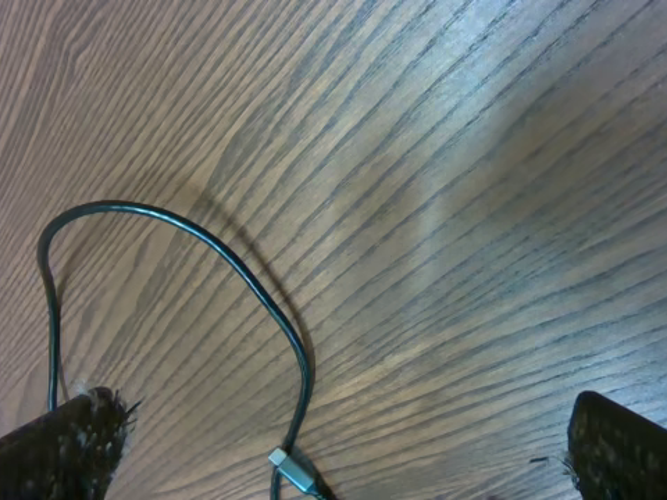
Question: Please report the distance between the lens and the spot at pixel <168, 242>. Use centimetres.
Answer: Close to 23.4 cm.

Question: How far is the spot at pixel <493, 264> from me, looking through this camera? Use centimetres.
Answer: Roughly 16.9 cm from the viewpoint.

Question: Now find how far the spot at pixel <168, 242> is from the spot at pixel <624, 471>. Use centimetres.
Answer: Looks like 21.1 cm.

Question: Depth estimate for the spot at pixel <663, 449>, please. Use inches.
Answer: It's roughly 2.7 in from the lens.

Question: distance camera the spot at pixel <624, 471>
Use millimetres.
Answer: Roughly 77 mm from the viewpoint.

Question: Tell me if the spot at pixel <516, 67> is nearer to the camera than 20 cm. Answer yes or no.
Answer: yes

